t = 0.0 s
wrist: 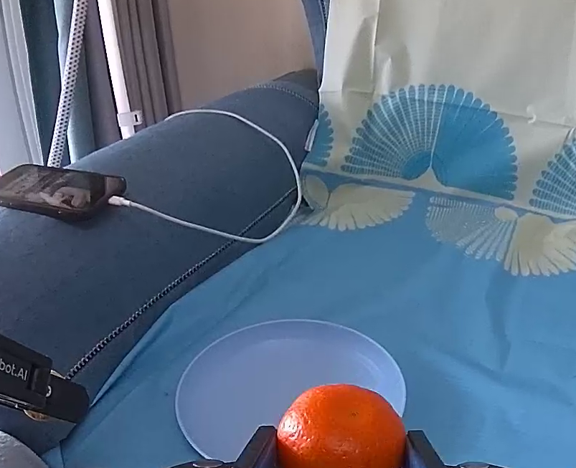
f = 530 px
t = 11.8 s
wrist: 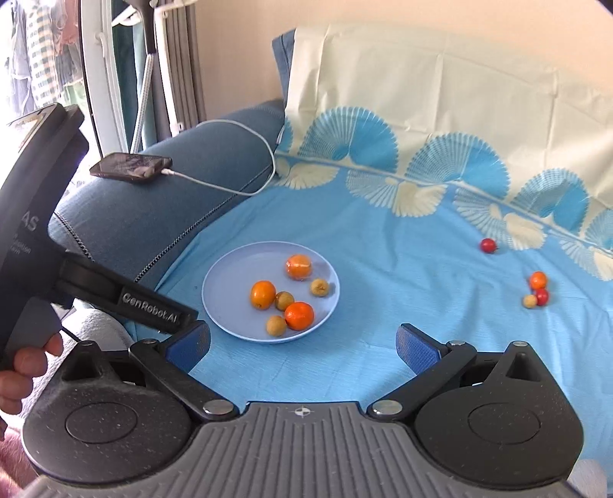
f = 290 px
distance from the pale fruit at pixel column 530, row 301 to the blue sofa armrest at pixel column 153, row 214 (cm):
63.8
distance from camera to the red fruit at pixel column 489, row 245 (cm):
47.8
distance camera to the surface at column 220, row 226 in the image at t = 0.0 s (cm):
64.9
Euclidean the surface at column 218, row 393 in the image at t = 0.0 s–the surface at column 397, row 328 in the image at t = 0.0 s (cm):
19.7
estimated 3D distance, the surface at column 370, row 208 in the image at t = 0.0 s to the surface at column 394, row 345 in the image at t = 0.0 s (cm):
30.4
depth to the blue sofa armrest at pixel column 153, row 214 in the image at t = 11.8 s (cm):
40.2
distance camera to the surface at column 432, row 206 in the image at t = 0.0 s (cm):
76.8
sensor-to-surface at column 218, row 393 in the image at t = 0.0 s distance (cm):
46.4
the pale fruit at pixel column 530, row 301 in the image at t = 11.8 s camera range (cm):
37.4
